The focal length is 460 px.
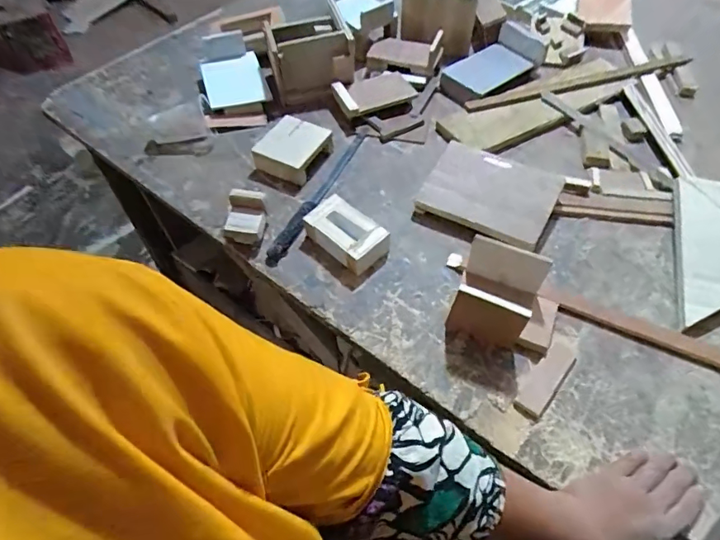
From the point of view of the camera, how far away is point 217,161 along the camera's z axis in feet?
2.507

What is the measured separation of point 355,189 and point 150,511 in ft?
1.969

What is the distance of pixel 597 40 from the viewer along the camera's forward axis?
3.047 feet

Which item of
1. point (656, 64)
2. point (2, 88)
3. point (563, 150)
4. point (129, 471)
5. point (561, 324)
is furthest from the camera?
point (2, 88)

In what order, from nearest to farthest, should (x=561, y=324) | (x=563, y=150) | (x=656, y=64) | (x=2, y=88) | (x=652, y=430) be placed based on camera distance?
1. (x=652, y=430)
2. (x=561, y=324)
3. (x=563, y=150)
4. (x=656, y=64)
5. (x=2, y=88)

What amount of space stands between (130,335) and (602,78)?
3.066 feet

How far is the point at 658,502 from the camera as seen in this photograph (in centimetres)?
43.6

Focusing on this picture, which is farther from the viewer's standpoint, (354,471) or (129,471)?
(354,471)

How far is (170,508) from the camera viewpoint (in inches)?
6.80

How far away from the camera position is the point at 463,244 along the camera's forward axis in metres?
0.646

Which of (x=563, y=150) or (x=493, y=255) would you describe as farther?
(x=563, y=150)

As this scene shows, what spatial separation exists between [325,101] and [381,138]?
0.148 meters

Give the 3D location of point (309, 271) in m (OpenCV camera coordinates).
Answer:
(-0.070, 0.002, 0.634)

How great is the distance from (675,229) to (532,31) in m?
0.533

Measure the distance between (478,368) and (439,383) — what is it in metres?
0.050

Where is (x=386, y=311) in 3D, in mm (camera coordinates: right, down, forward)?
(34, 54, 590)

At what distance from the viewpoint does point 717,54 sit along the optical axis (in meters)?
0.903

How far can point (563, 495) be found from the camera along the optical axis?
0.449m

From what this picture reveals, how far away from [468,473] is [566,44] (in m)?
0.887

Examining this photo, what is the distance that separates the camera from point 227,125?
82.1 centimetres

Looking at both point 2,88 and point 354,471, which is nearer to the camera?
point 354,471

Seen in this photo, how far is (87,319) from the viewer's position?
17.0 centimetres

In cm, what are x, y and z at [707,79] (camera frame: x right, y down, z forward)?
(64.9, -35.6, 85.9)
